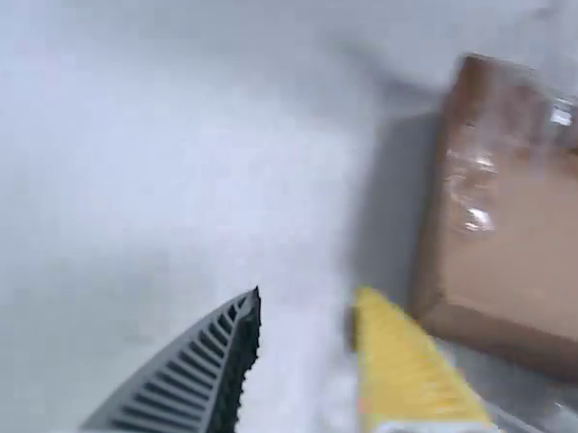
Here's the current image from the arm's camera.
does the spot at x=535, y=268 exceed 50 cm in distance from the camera no
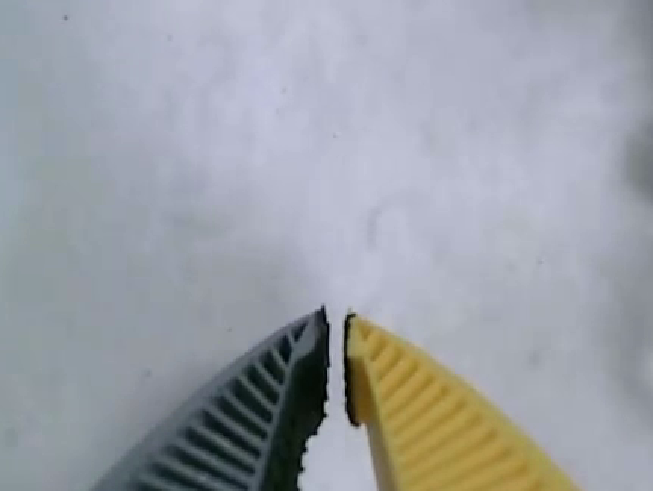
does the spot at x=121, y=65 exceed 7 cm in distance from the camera yes
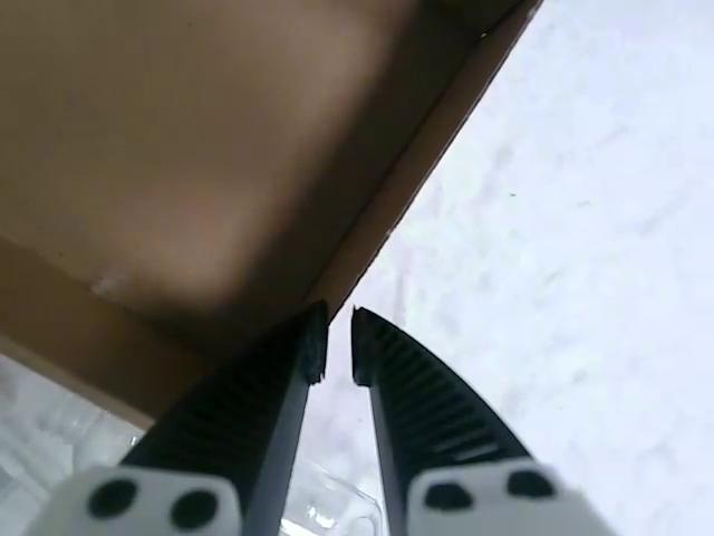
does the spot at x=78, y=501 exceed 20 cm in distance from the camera no
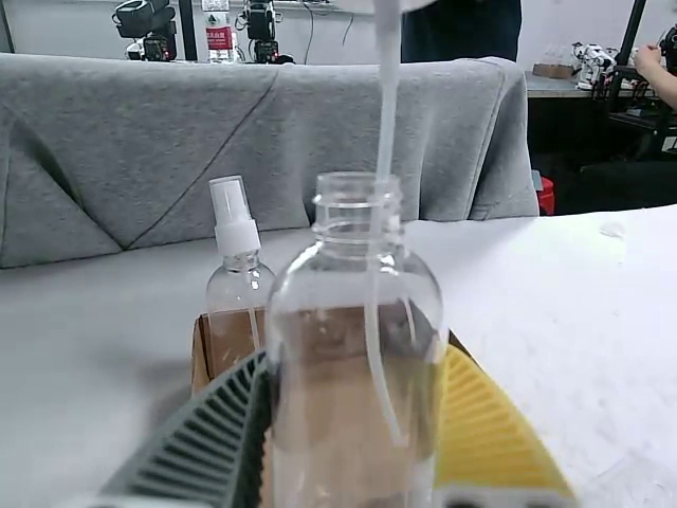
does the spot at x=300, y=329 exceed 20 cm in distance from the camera no
